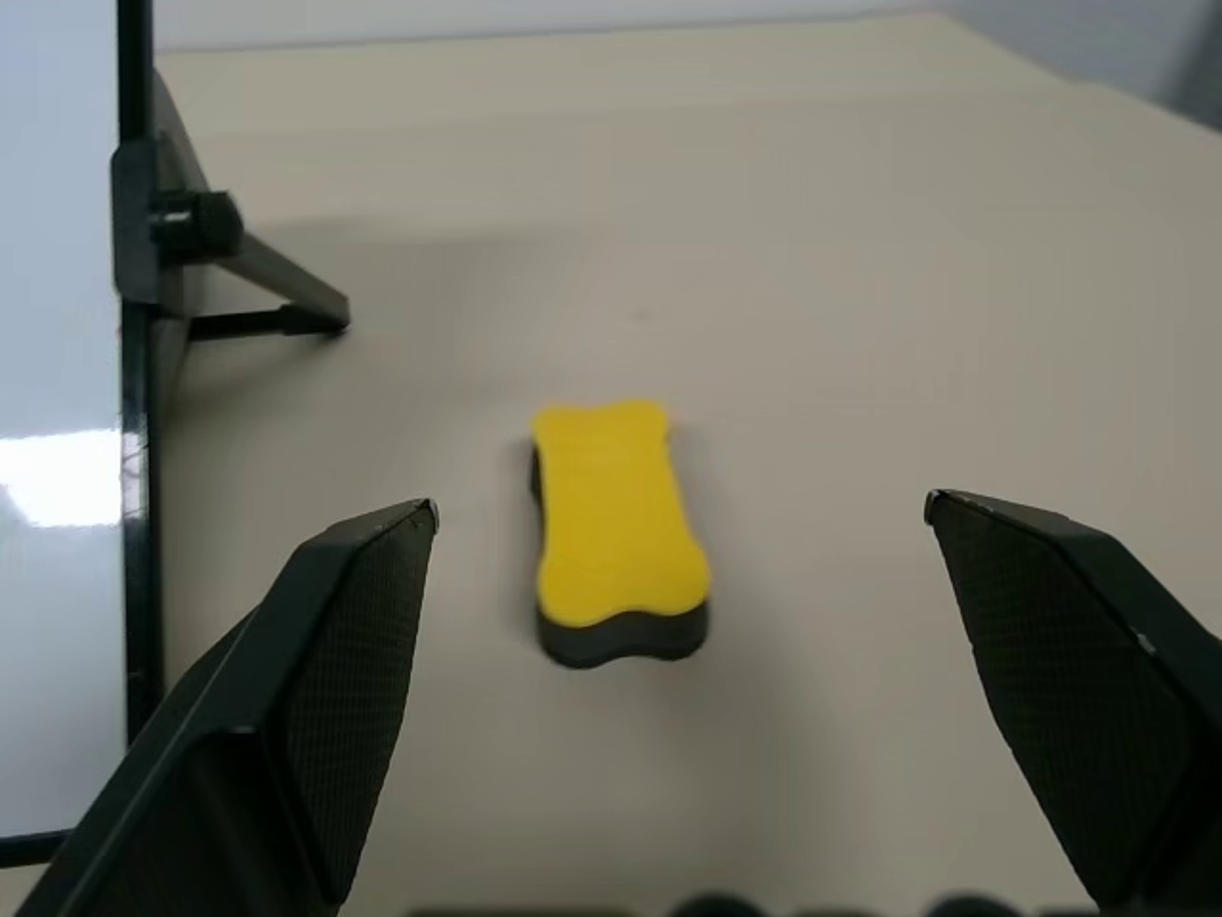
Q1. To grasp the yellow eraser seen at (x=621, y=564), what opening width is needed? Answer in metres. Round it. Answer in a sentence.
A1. The yellow eraser seen at (x=621, y=564) is approximately 0.03 metres in width.

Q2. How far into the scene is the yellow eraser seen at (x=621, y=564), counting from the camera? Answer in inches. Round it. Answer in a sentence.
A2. Seen from the camera, the yellow eraser seen at (x=621, y=564) lies at a depth of 7 inches.

